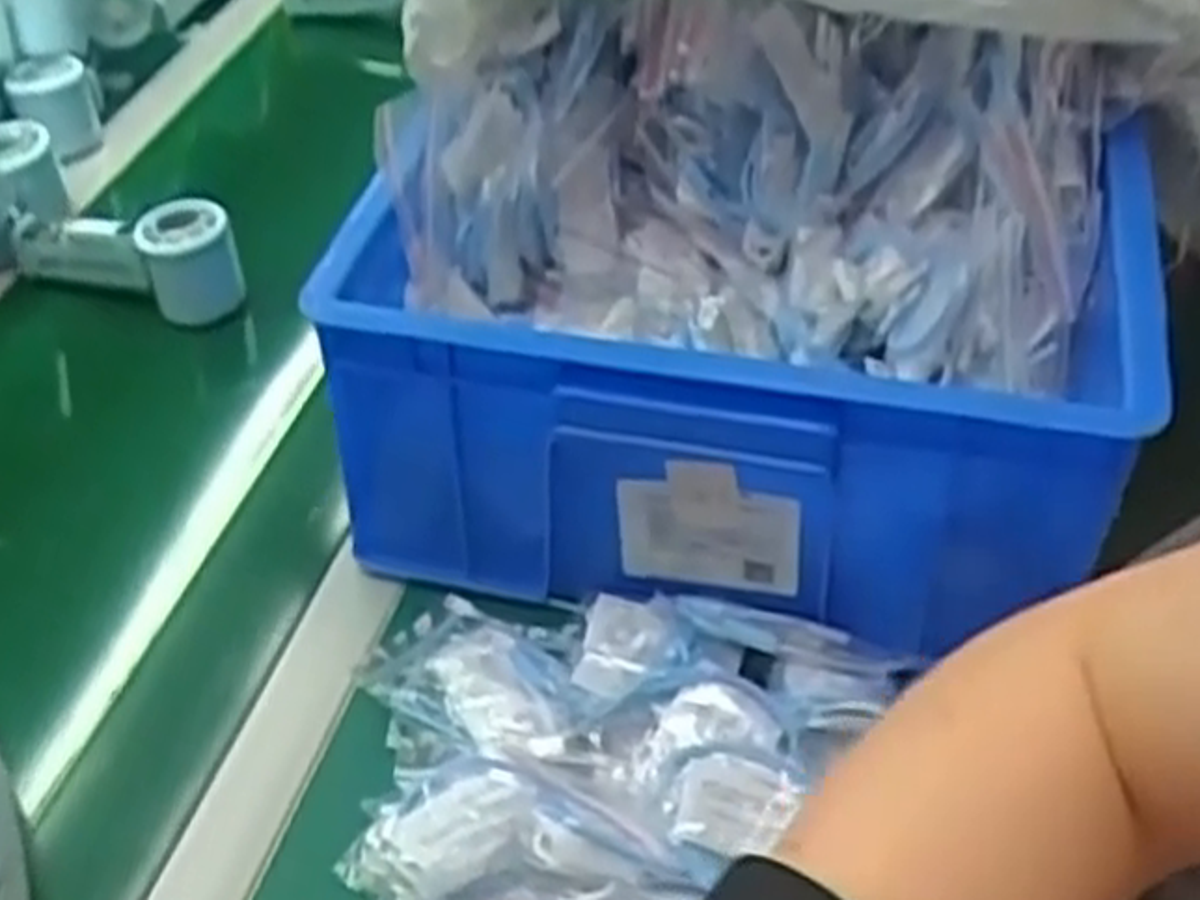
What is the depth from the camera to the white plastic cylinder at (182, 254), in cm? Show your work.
Edges: (170, 201), (215, 323)
True size across the view ≈ 7.8 cm
Size in pixels = √((215 − 170)² + (323 − 201)²) = 130 px
Focal length ≈ 1440 px
Depth = focal length × true size / size in pixels = 1440 × 7.8 / 130 = 86.4 cm
